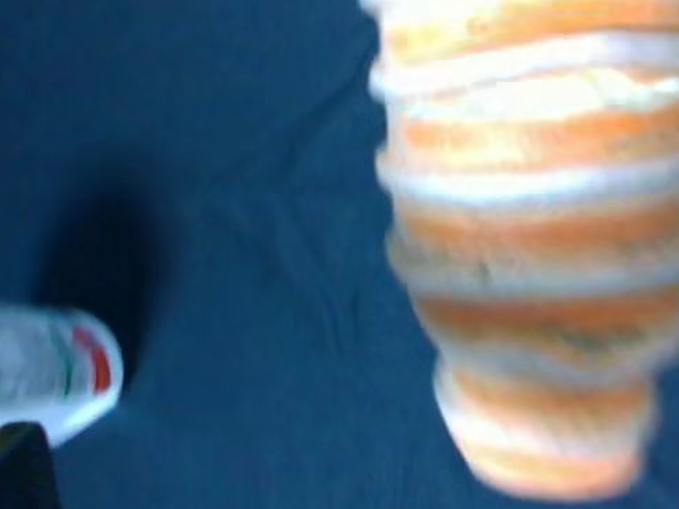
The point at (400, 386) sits thirteen inches from the camera.
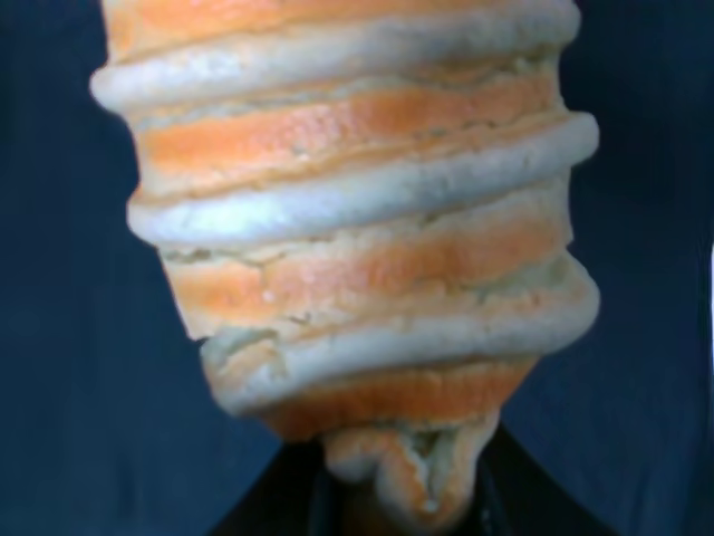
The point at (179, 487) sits twelve inches from the camera.
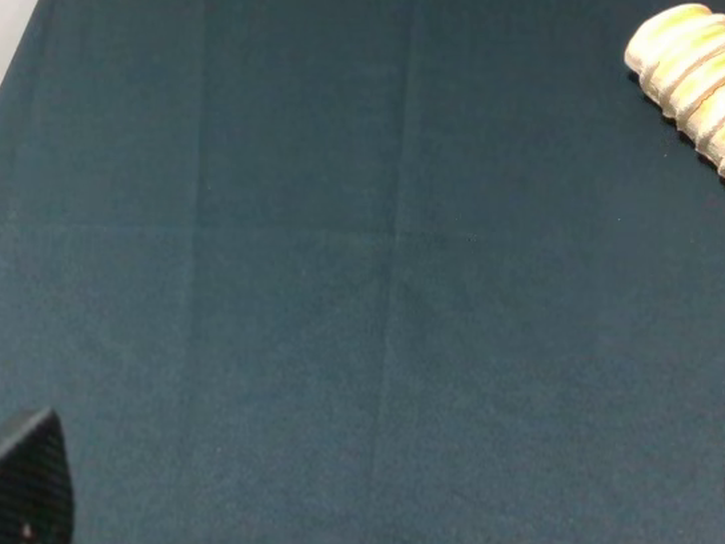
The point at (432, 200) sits seventeen inches from the camera.
